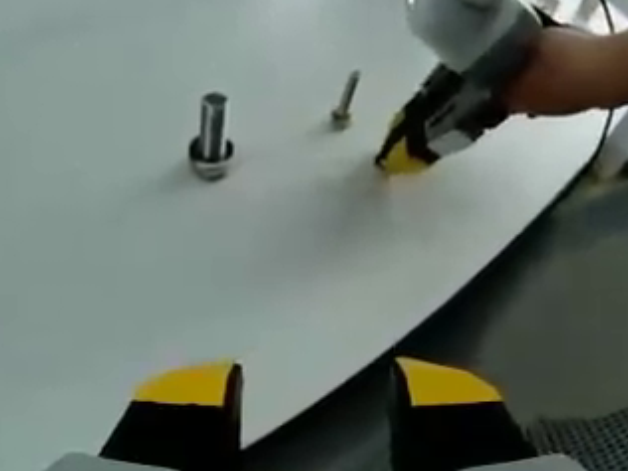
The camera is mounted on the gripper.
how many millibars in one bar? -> One bar is 1000 millibars.
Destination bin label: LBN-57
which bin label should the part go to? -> Bin LBN-57
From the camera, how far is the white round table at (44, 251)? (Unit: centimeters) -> 25.7 centimetres
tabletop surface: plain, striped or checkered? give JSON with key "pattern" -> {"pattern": "plain"}
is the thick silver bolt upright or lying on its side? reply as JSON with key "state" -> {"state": "upright"}
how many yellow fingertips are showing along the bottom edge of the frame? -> There are two yellow fingertips along the bottom edge.
